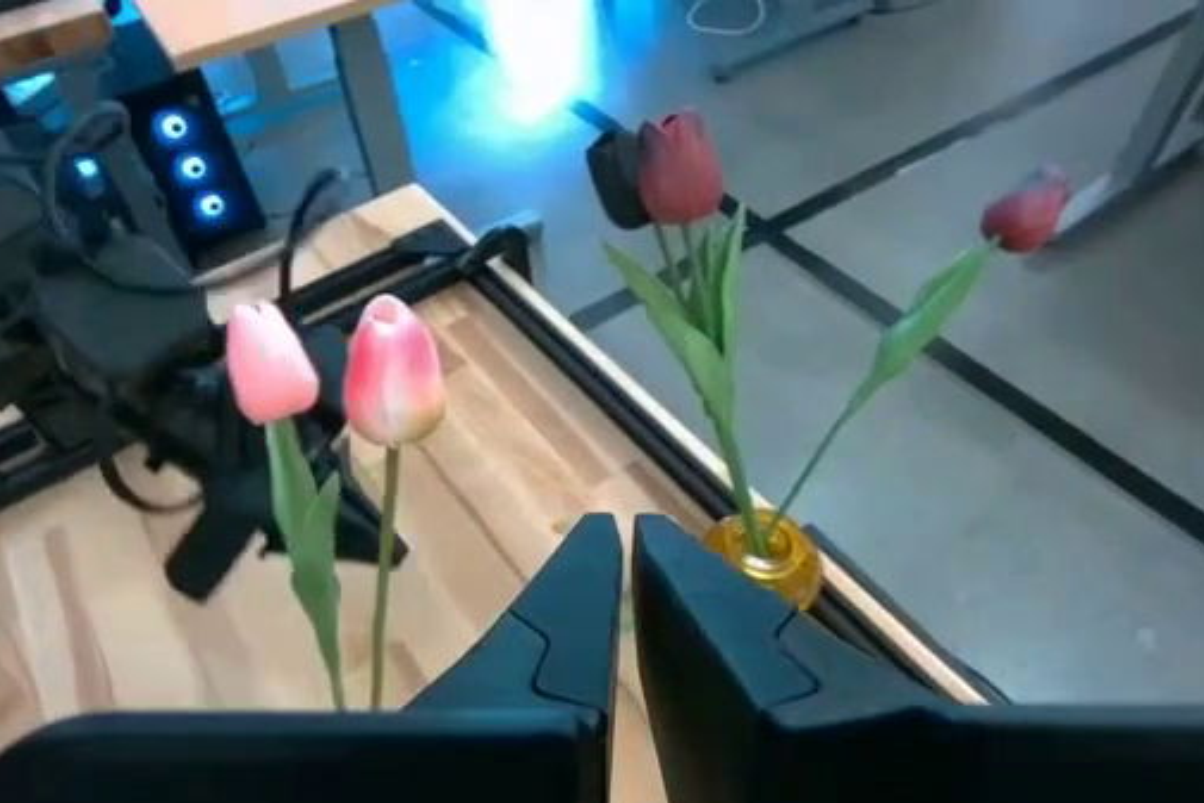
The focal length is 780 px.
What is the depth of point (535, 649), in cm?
6.7
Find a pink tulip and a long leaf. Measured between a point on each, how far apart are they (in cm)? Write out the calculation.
Pink tulip: at (392, 389), depth: about 24.3 cm
Long leaf: at (704, 365), depth: about 36.1 cm
Gap in the image plane: about 12.0 cm
Depth gap = 36.1 - 24.3 = 11.8 cm
Distance = sqrt(gap in the image plane^2 + depth gap^2) = sqrt(12.0^2 + 11.8^2) = 16.8 cm
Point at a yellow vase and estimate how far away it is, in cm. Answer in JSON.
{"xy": [790, 570], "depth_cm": 43.4}
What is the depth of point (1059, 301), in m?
1.868
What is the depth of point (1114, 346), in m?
1.765
